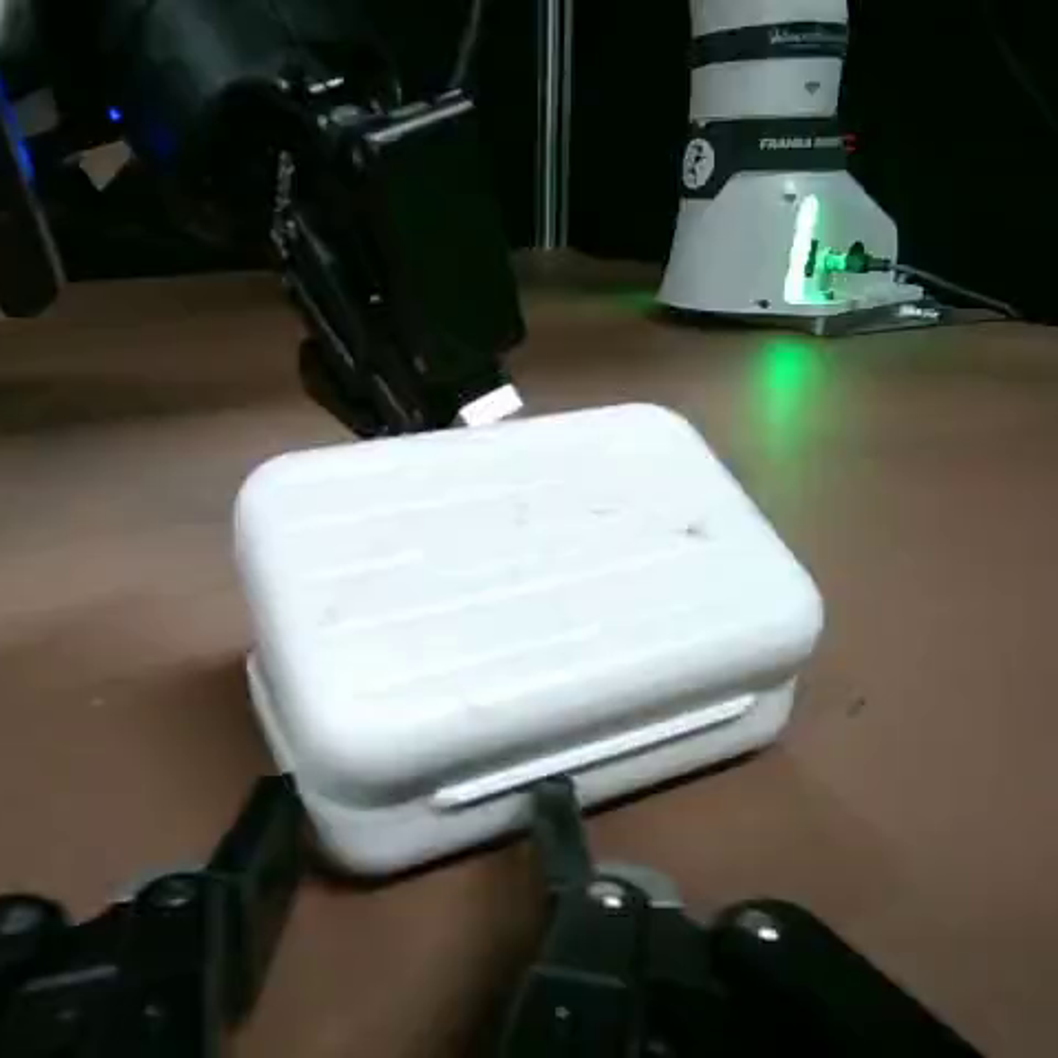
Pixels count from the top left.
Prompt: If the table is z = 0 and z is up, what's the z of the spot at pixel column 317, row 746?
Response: Approximately 3.5 centimeters.

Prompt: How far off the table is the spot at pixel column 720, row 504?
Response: Approximately 5.4 centimeters.

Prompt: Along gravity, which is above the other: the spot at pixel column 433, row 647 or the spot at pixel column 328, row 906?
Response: The spot at pixel column 433, row 647.

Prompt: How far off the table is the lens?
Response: Approximately 12.0 centimeters.

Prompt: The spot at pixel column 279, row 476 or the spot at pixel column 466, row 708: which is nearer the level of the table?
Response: The spot at pixel column 466, row 708.

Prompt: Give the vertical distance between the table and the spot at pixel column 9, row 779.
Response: Approximately 0.0 centimeters.

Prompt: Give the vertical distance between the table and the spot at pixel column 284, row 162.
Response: Approximately 12.3 centimeters.

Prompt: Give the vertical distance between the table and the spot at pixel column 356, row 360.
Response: Approximately 6.8 centimeters.

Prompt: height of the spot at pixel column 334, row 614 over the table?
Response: Approximately 4.9 centimeters.

